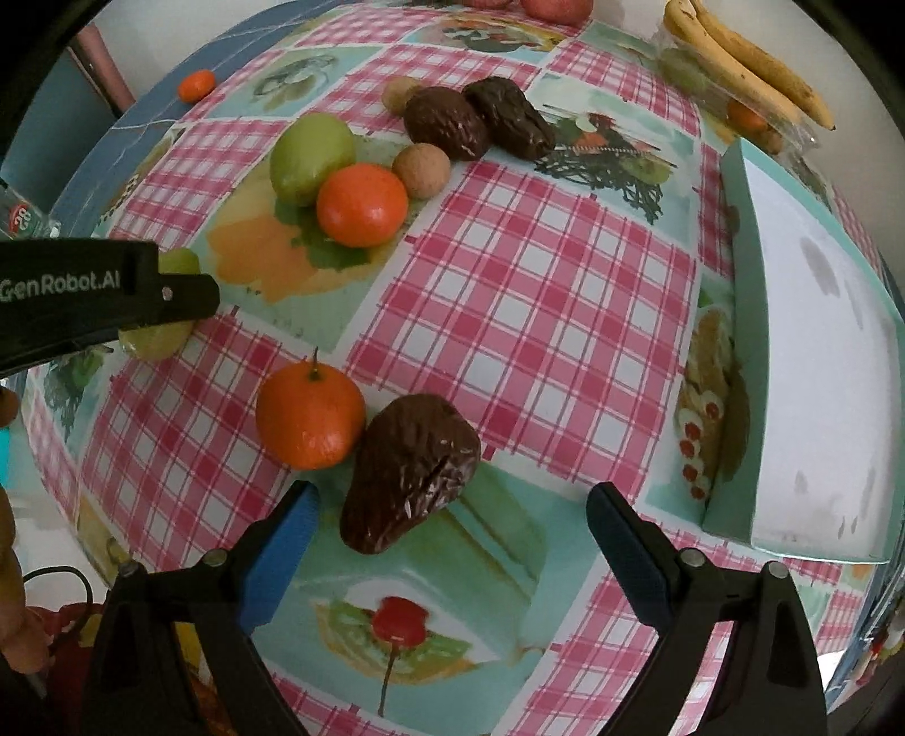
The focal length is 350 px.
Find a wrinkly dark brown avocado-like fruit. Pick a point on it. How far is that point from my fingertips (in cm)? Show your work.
Where the fingertips would meet: pixel (453, 484), depth ≈ 12.9 cm
Wrinkly dark brown avocado-like fruit: pixel (419, 453), depth ≈ 9.7 cm
Ahead = object depth − fingertip depth = 9.7 − 12.9 = -3.2 cm
Right of the fingertips ≈ -1.0 cm
Down from the fingertips ≈ -1.8 cm
Total distance = √(ahead² + right² + down²) = √((-3.2)² + (-1.0)² + (-1.8)²) = 3.8 cm
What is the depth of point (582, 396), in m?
0.13
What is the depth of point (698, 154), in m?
0.15
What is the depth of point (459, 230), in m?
0.14
